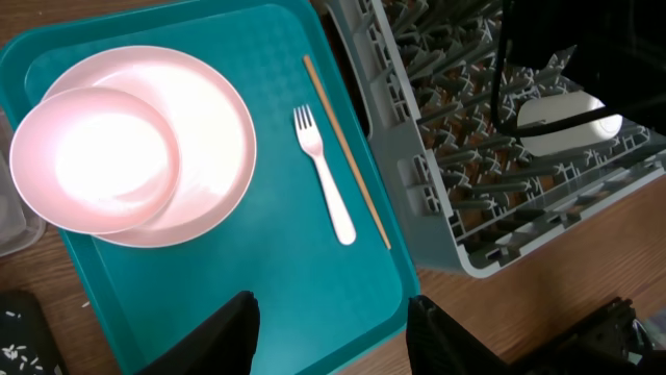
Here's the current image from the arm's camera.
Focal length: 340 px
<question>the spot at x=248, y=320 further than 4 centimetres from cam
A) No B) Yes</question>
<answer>B</answer>
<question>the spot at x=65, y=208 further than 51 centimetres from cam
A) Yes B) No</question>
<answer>B</answer>
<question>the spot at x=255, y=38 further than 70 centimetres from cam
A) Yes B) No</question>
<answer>B</answer>
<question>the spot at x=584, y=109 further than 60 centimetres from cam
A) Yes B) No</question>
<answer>B</answer>
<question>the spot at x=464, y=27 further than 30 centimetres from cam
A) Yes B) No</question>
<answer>A</answer>
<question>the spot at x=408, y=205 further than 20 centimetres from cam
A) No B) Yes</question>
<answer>B</answer>
